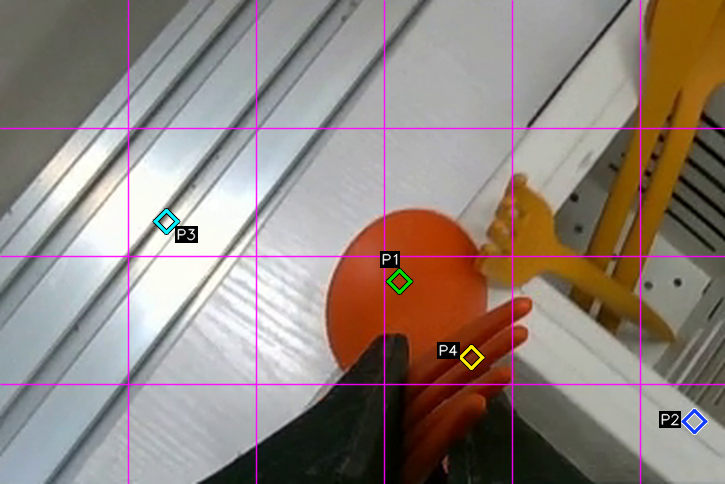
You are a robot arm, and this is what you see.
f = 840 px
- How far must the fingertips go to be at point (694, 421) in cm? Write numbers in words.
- nine centimetres
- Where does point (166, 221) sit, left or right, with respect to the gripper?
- left
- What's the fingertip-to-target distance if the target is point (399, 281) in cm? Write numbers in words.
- three centimetres
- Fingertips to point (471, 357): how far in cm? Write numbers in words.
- two centimetres
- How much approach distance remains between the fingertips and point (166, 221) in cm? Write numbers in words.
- fourteen centimetres
